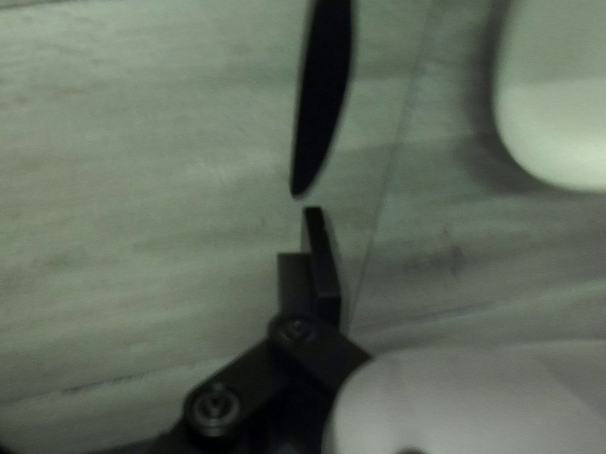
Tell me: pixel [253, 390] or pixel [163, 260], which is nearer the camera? Pixel [253, 390] is in front.
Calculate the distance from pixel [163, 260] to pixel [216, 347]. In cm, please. Somewhere around 12.8 centimetres.
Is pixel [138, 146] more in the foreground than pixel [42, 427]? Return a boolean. True
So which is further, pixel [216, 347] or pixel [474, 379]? Farther: pixel [216, 347]
